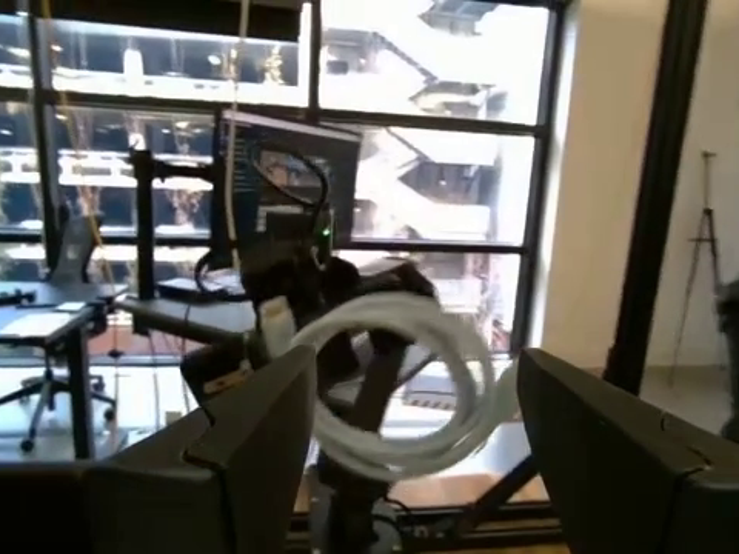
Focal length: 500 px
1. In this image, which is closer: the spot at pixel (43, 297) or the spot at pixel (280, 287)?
the spot at pixel (280, 287)
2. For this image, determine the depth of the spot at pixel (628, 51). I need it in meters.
approximately 3.05 m
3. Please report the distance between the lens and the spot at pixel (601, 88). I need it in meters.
approximately 3.10 m
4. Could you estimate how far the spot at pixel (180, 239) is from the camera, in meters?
approximately 3.10 m
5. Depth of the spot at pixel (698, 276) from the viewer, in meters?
approximately 3.46 m
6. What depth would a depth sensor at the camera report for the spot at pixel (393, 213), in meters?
approximately 3.41 m
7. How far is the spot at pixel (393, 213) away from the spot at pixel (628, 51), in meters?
approximately 1.76 m
